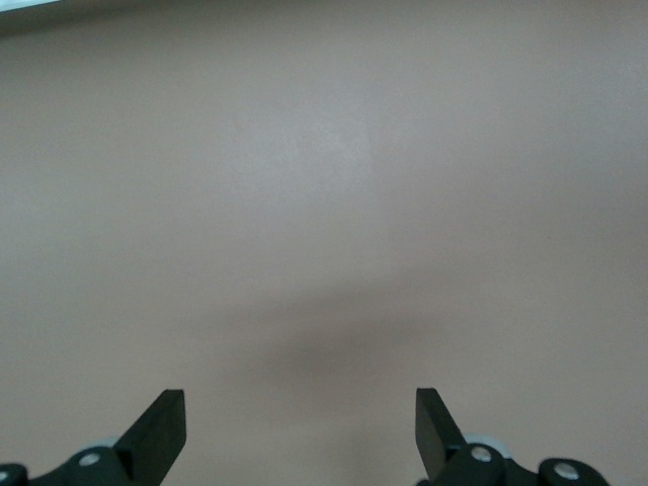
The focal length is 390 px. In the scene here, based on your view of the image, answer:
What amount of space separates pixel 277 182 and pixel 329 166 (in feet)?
0.269

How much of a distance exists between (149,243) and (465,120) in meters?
0.518

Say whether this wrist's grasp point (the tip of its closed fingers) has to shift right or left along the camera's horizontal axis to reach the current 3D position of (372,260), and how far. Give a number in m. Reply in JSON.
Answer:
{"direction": "right", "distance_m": 0.080}

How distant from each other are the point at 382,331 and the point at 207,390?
29.9cm

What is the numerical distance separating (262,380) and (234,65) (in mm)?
488

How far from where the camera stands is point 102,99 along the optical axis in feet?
1.903

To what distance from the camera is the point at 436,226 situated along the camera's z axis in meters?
0.608

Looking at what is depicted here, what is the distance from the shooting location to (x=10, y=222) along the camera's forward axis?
600 millimetres

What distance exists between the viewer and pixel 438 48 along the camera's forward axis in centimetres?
57.6

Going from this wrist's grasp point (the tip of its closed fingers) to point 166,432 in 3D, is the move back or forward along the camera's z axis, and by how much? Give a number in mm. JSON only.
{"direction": "back", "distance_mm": 31}

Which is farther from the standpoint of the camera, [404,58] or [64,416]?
[64,416]

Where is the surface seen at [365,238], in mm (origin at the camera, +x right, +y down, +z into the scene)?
(59, -14, 609)

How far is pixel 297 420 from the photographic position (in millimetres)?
642

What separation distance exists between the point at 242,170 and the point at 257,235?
0.331ft

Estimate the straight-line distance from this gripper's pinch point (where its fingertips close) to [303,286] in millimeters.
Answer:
453

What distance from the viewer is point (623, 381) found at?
64.0 cm

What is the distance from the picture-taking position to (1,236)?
60.2 cm

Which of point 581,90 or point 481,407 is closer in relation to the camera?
point 581,90

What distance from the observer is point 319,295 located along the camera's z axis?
61.8cm

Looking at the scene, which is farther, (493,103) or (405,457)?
(405,457)

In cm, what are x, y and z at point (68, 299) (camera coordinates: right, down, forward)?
(-40.9, 8.2, 61.5)

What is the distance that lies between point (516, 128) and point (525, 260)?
205 mm

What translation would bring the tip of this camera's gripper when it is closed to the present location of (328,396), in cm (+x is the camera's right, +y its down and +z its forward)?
(1.3, 18.1, 47.4)

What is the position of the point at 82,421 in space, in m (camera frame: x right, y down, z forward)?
(-0.402, 0.286, 0.639)

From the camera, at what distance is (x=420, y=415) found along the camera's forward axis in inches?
5.62
